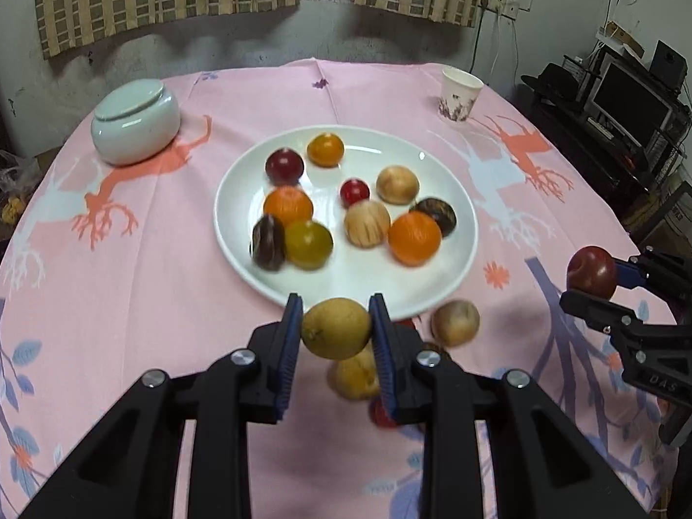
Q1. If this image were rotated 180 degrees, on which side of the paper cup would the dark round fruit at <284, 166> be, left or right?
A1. right

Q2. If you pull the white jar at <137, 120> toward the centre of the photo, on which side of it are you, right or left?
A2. right

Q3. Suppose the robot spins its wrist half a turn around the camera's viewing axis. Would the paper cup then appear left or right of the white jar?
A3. left

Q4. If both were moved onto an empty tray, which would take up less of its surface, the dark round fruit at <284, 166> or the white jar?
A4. the dark round fruit

